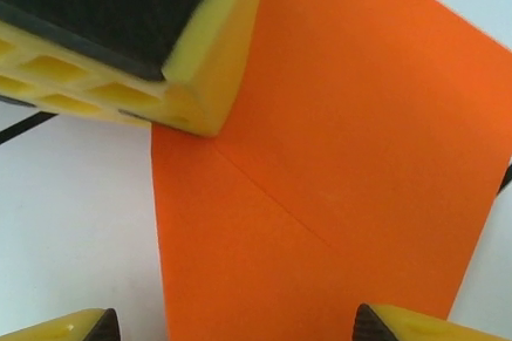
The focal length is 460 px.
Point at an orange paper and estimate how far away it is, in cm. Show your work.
Position in the image: (341, 192)
Edges: (211, 139), (455, 291)
Apparent span = √((455 - 211)² + (291 - 139)²) = 287 px
Actual span ≈ 8.0 cm
Depth = focal length × actual span / apparent span = 460 × 8.0 / 287 = 12.8 cm
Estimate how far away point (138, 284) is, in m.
0.117
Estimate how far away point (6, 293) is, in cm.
11.2
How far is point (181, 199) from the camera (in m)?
0.127
